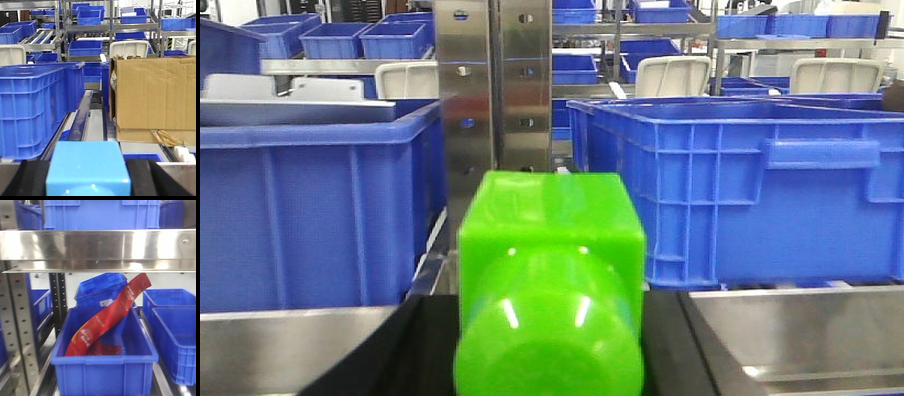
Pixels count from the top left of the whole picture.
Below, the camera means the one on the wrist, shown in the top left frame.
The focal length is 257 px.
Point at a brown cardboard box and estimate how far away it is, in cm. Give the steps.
Position in the image: (180, 101)
Opposite edges: (181, 57), (181, 143)
Size in pixels = 143 − 57 = 86 px
Physical size ≈ 18.0 cm
Distance = focal length × physical size / size in pixels = 257 × 18.0 / 86 = 53.8 cm
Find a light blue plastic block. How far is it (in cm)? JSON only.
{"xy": [87, 169], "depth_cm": 9.7}
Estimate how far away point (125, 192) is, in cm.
9.1
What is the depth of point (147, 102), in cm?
54.6
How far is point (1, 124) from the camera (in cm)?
47.3
